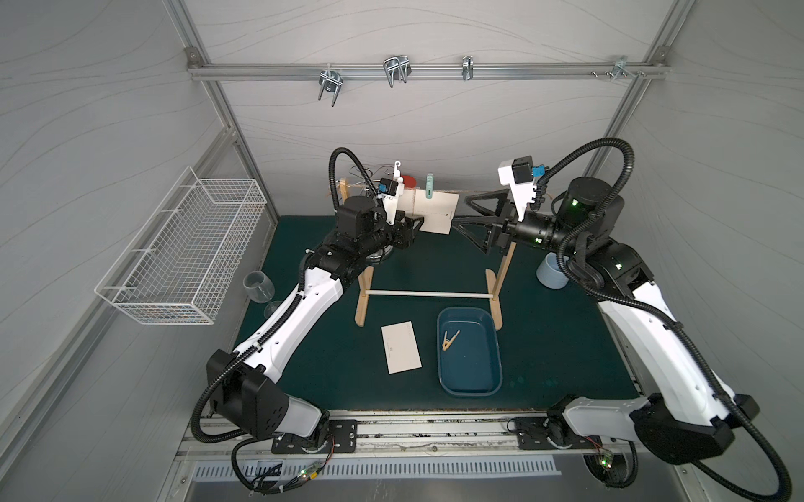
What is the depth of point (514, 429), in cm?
76.2
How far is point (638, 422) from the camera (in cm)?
46.0
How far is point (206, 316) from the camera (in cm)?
58.0
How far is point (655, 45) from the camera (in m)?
0.795
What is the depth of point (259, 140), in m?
0.993
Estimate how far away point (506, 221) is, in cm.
47.3
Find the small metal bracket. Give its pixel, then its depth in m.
(468, 72), 0.796 m
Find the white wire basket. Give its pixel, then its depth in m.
(197, 241), 0.736 m
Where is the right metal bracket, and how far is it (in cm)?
(620, 68), 78.6 cm
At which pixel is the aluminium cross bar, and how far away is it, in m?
(651, 70), 0.806 m
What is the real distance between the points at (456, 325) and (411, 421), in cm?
29.2
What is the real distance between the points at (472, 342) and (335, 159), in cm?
65.1
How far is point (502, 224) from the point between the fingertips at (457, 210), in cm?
10.5
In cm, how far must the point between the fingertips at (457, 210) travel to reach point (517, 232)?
11.1
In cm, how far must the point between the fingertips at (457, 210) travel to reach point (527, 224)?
12.2
